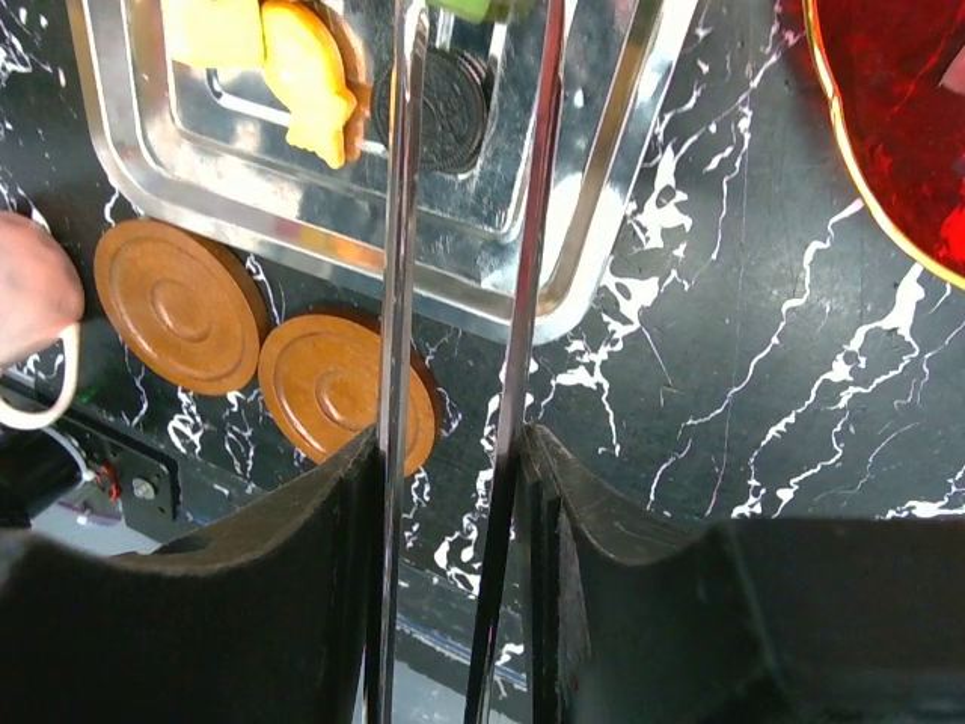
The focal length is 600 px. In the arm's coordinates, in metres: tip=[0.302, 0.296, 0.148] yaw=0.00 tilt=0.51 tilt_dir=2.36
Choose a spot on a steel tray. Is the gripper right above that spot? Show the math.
Steel tray: pixel (189, 139)
Where the gripper would land: (567, 270)
Offset right in the picture ≈ -0.190 m
Offset up in the picture ≈ 0.040 m
Picture right, in the arm's axes = (cos(yaw), sin(yaw)) = (cos(0.00), sin(0.00)) = (1.000, 0.000)
Picture up, in the arm's axes = (-sin(yaw), cos(yaw)) = (0.000, 1.000)
Move = offset right × picture right + offset up × picture up = -0.190 × (1.000, 0.000) + 0.040 × (0.000, 1.000) = (-0.190, 0.040) m
Goal = tip + move = (0.302, 0.296) + (-0.190, 0.040) = (0.112, 0.336) m
Distance to move = √((-0.190)² + 0.040²) = 0.194 m
Lined up (within 0.02 m)? 0.194 ≥ 0.02, so no
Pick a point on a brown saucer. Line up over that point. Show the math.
Brown saucer: pixel (178, 297)
Where the gripper would land: (567, 270)
Offset right in the picture ≈ -0.218 m
Offset up in the picture ≈ -0.046 m
Picture right, in the arm's axes = (cos(yaw), sin(yaw)) = (cos(0.00), sin(0.00)) = (1.000, 0.000)
Picture up, in the arm's axes = (-sin(yaw), cos(yaw)) = (0.000, 1.000)
Move = offset right × picture right + offset up × picture up = -0.218 × (1.000, 0.000) + (-0.046) × (0.000, 1.000) = (-0.218, -0.046) m
Goal = tip + move = (0.302, 0.296) + (-0.218, -0.046) = (0.084, 0.250) m
Distance to move = √((-0.218)² + (-0.046)²) = 0.223 m
Lined up already (within 0.02 m)? 0.223 ≥ 0.02, so no
